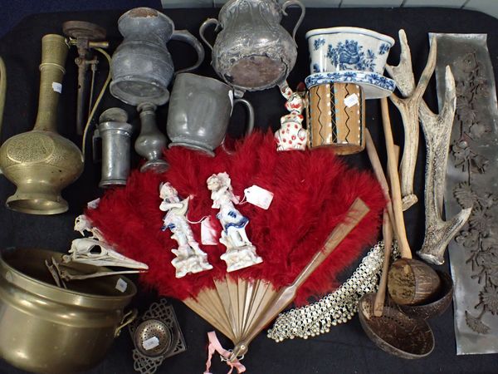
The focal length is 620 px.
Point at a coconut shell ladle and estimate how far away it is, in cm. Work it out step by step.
Pixel: (388, 313)
Endpoints: (368, 132), (401, 356)
Size in the image = sqrt((401 - 368)^2 + (356 - 132)^2) = 226 px
Physical size ≈ 36.9 cm
Depth = focal length * physical size / size in the image = 620 * 36.9 / 226 = 101.2 cm
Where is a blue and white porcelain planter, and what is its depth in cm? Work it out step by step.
Pixel: (350, 59)
Endpoints: (308, 45), (393, 81)
Size in the image = sqrt((393 - 308)^2 + (81 - 45)^2) = 92 px
Physical size ≈ 14.9 cm
Depth = focal length * physical size / size in the image = 620 * 14.9 / 92 = 100.4 cm
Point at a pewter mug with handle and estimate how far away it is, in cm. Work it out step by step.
Pixel: (147, 56)
Endpoints: (133, 105), (159, 12)
Size in the image = sqrt((159 - 133)^2 + (105 - 12)^2) = 97 px
Physical size ≈ 15.8 cm
Depth = focal length * physical size / size in the image = 620 * 15.8 / 97 = 101.0 cm
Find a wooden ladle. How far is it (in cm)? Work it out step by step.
Pixel: (405, 268)
Endpoints: (382, 100), (415, 302)
Size in the image = sqrt((415 - 382)^2 + (302 - 100)^2) = 205 px
Physical size ≈ 32.2 cm
Depth = focal length * physical size / size in the image = 620 * 32.2 / 205 = 97.4 cm
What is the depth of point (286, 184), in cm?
98.3
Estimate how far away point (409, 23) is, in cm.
113.4
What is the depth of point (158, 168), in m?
1.02
